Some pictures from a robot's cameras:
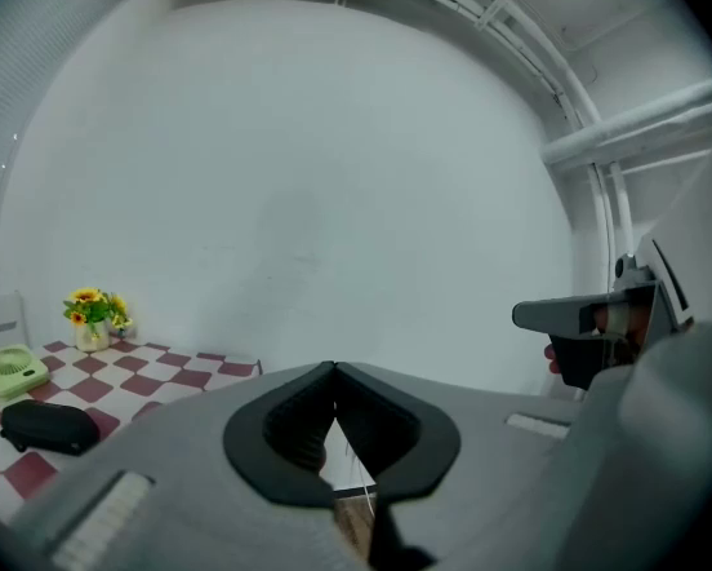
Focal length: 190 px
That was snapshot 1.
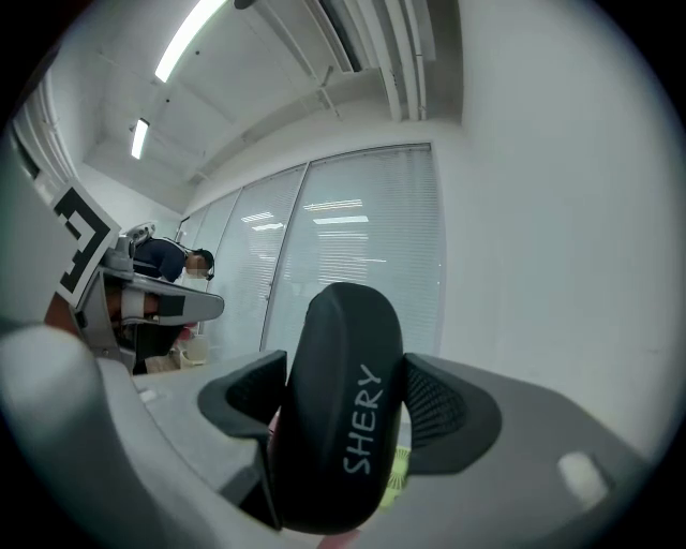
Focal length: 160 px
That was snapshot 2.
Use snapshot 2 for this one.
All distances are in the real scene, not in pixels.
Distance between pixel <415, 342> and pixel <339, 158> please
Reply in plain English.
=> Close to 58.6 inches.
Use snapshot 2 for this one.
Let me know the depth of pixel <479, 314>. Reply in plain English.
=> Roughly 23.6 inches from the viewpoint.
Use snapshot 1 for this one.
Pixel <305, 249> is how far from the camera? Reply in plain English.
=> Roughly 21.0 inches from the viewpoint.
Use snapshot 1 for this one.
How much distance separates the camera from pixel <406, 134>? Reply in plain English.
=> Maybe 24.0 inches.
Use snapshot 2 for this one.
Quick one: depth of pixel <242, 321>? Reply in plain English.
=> That's 44.6 inches.
